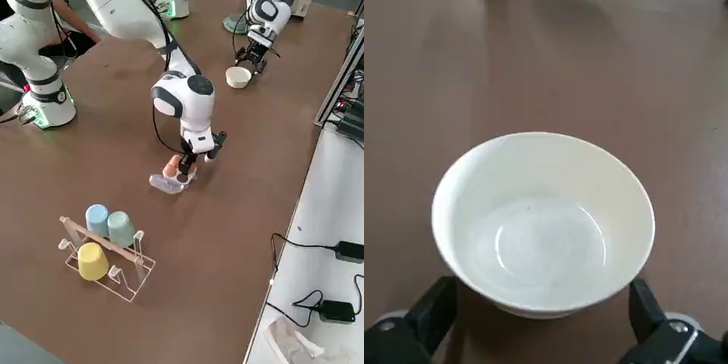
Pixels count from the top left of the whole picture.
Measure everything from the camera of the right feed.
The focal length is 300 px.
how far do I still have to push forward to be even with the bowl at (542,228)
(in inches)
Approximately 1.8 inches

